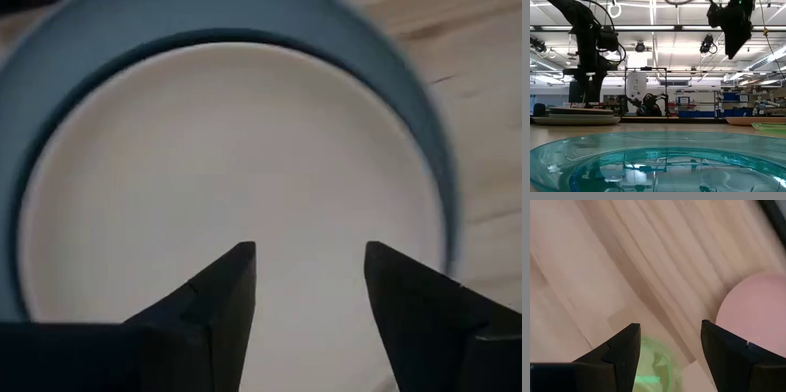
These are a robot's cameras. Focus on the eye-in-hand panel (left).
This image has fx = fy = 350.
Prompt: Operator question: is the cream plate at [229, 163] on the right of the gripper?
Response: No

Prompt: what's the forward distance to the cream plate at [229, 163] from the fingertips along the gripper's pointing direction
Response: 0.084 m ahead.

